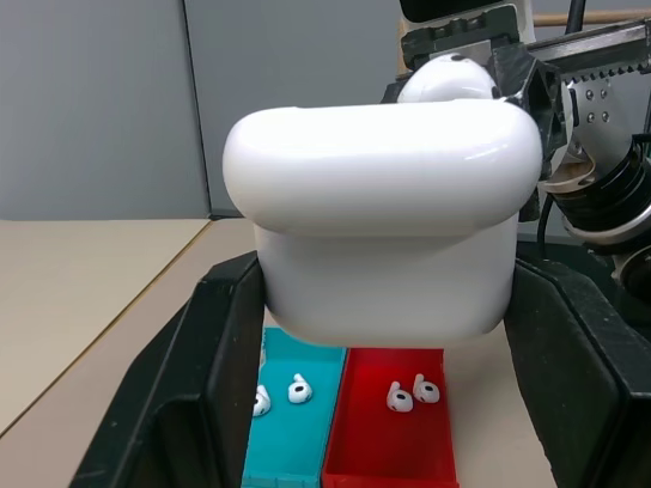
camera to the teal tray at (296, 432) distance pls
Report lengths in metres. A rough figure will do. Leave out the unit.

0.31

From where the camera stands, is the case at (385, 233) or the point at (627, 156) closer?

case at (385, 233)

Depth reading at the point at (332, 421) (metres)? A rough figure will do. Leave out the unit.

0.29

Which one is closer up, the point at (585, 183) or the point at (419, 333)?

point at (419, 333)

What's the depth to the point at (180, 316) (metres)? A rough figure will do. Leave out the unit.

0.07

